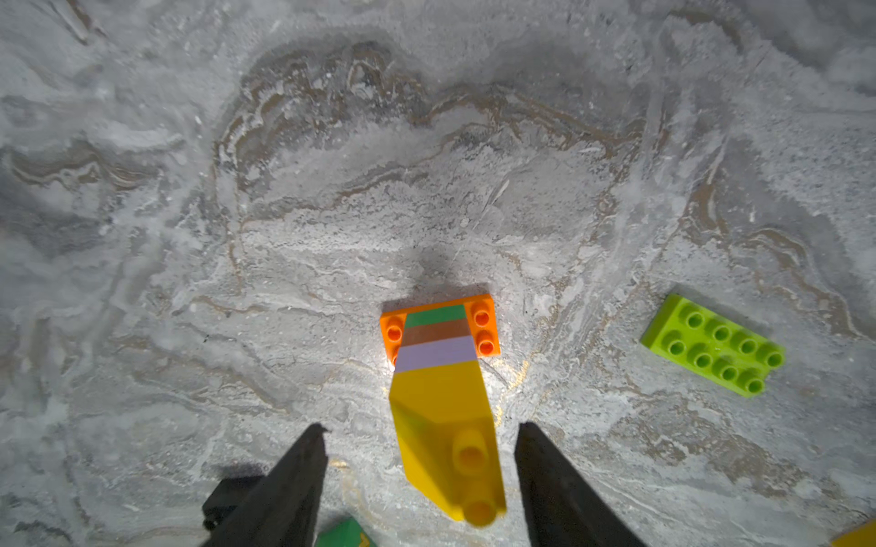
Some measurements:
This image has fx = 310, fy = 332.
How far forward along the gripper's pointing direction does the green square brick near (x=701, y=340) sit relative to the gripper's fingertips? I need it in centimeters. Approximately 7.1 centimetres.
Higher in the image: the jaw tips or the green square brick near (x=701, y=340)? The green square brick near (x=701, y=340).
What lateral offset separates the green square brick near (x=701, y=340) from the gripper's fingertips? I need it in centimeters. Right by 14.9 centimetres.
